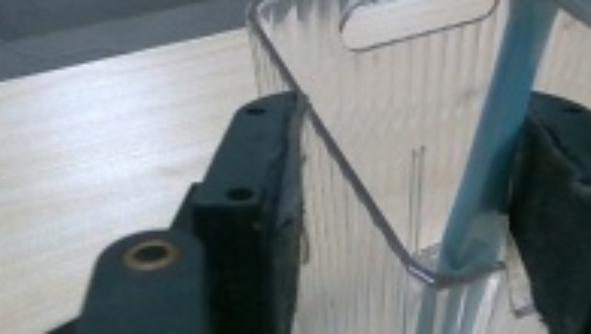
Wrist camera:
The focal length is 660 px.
Question: Of the two, pixel column 480, row 174 and pixel column 465, row 329, which one is farther back?
Answer: pixel column 465, row 329

Question: At what distance from the camera does pixel column 298, row 68 appear?
Answer: ~17.7 centimetres

Question: Pixel column 480, row 174 is how far from pixel column 465, row 329?
Answer: ~3.6 centimetres

